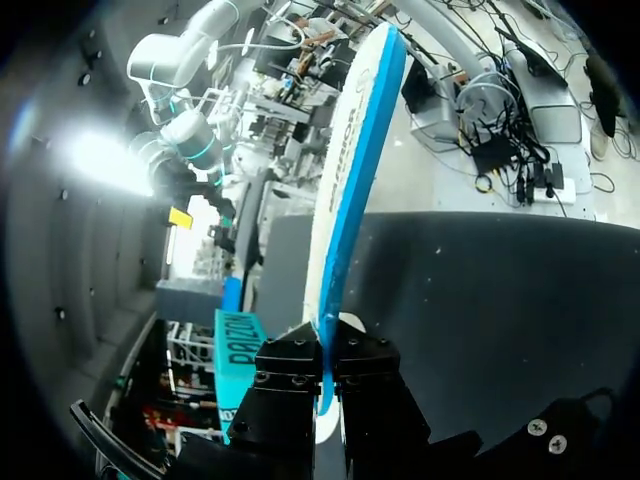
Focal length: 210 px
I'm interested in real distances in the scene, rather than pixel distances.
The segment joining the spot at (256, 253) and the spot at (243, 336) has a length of 82.9 cm.
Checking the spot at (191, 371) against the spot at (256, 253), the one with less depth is the spot at (256, 253).
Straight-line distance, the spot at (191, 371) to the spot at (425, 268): 455.7 cm.
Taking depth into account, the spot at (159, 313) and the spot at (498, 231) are 229.2 cm apart.
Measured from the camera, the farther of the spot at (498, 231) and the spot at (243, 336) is the spot at (243, 336).
